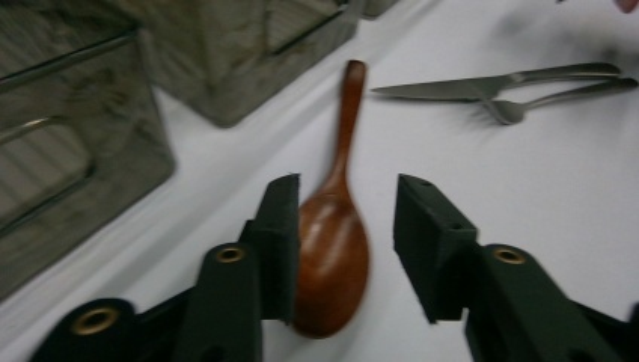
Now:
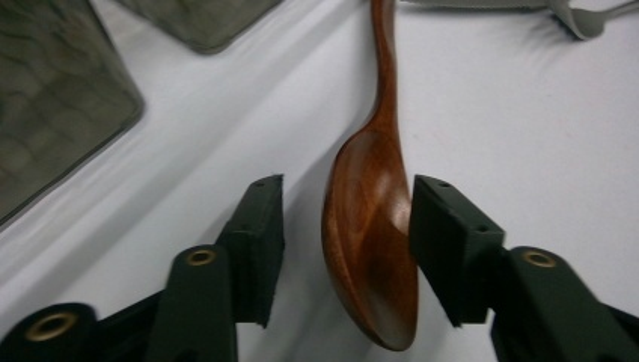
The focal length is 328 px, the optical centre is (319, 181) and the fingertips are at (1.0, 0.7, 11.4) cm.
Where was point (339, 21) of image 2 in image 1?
[324, 106]
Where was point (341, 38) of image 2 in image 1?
[324, 119]
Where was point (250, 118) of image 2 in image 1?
[255, 177]
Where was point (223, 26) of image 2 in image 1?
[237, 107]
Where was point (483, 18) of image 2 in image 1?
[433, 106]
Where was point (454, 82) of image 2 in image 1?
[408, 153]
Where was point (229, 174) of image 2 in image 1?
[239, 218]
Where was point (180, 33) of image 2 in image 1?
[204, 111]
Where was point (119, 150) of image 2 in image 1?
[154, 198]
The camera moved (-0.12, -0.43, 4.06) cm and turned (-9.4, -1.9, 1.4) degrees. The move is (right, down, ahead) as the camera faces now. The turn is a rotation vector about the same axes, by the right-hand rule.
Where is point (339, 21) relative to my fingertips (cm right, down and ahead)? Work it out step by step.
In image 1: (324, 106)
Lens distortion: small
Without the rotation = (324, 106) rotated by (9.4, 1.9, -1.4) degrees = (333, 46)
Disparity in y = 46 - 21 = 25 px
Pixels from centre = 46 - 181 = -135 px
Depth = (focal length · move down - pixels from centre · move ahead) / disparity = (328 · (-0.43) - (-135) · 4.06) / 25 = (-141.04 - (-548.1)) / 25 = 407.06 / 25 = 16.3 cm
Right of the camera = (x - centre x) · depth / focal length = (339 - 319) · 16.3 / 328 = 1.0 cm
Down from the camera = (y - centre y) · depth / focal length = (21 - 181) · 16.3 / 328 = -8.0 cm
Offset = (right, down, depth) - fingertips = (1.0, -8.0, 16.3) - (1.0, 0.7, 11.4) = (0.0, -8.7, 4.9) cm
Between the fingers? no
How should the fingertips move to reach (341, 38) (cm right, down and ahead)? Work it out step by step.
In image 1: (324, 119)
Lens distortion: small, but the shift is too small to rely on once the turn is undone
Depth ≈ 15.5 cm
Right of the camera = (x - centre x) · depth / focal length = (341 - 319) · 15.5 / 328 = 1.0 cm
Down from the camera = (y - centre y) · depth / focal length = (38 - 181) · 15.5 / 328 = -6.8 cm
Offset = (right, down, depth) - fingertips = (1.0, -6.8, 15.5) - (1.0, 0.7, 11.4) = (0.0, -7.5, 4.1) cm
Between the fingers? no
